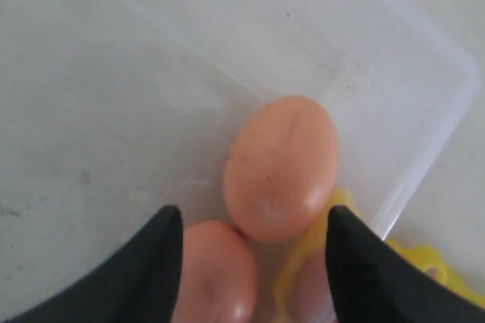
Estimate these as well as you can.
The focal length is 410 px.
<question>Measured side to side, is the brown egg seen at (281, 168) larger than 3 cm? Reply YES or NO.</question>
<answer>YES</answer>
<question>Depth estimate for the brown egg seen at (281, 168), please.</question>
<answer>14.3 cm</answer>
